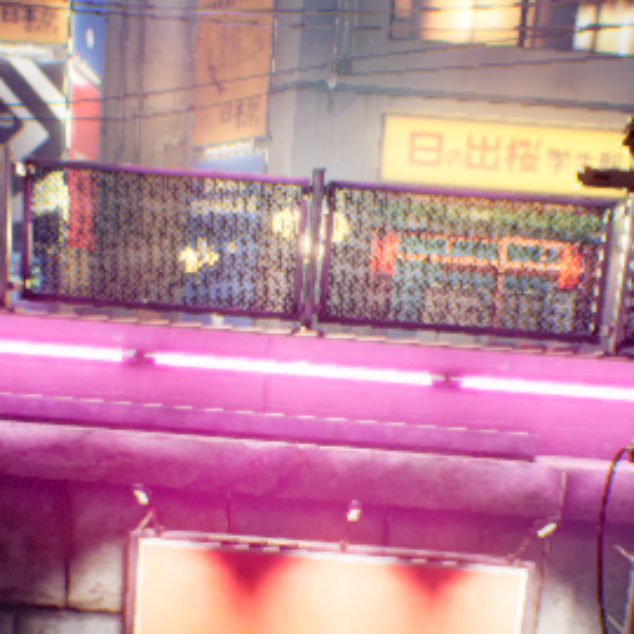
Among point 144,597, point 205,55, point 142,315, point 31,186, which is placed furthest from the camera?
point 142,315

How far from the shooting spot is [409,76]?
16410 millimetres

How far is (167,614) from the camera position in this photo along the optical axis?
4880mm

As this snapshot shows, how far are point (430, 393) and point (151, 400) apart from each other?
86.6 inches

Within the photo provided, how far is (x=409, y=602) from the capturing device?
4.90 m

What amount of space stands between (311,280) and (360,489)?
177 centimetres

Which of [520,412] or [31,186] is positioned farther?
[31,186]

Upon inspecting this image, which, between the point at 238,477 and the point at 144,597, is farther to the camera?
the point at 238,477

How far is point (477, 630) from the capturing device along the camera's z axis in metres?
4.91

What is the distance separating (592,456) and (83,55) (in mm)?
17839

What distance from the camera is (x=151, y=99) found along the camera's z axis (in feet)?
73.9

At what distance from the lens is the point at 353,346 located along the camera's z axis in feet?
19.3

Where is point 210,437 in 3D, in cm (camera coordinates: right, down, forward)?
(-78, 90, 536)

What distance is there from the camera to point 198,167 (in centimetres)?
1830

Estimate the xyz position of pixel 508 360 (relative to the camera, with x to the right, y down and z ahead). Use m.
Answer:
(1.48, 0.37, 5.89)

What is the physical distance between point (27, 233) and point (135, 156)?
1654 cm

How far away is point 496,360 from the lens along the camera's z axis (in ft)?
19.3

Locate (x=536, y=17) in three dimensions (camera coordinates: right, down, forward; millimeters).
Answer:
(4609, -6188, 17057)

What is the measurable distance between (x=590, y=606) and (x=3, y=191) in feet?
18.5

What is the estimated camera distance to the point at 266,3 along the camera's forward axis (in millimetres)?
16836

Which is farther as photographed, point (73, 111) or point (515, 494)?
point (73, 111)

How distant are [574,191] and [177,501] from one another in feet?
44.1

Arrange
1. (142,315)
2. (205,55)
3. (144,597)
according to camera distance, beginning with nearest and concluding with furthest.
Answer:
1. (144,597)
2. (205,55)
3. (142,315)
